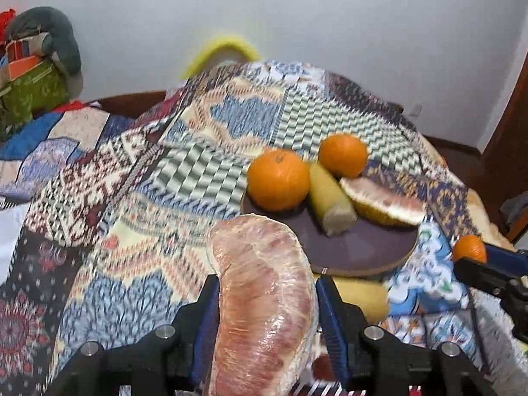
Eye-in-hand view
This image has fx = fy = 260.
Input: For a robot that picked up the dark round plate @ x=367, y=249, which way would it carry it to reach the patterned cloth @ x=109, y=257, left or right in the frame?
Output: left
Input: Can you tell me if the orange @ x=279, y=181 is too wide for a gripper that opens to 4 cm?
Output: yes
Input: Which direction, right or left, gets the dark round plate @ x=367, y=249 over to the orange @ x=279, y=181?
Output: left
Input: Starting at the orange @ x=279, y=181 in the picture, would you move down or up to reach the dark round plate @ x=367, y=249?
Output: down
Input: To get the patterned cloth @ x=109, y=257 onto the orange @ x=279, y=181, is the required image direction down or up?
Output: up
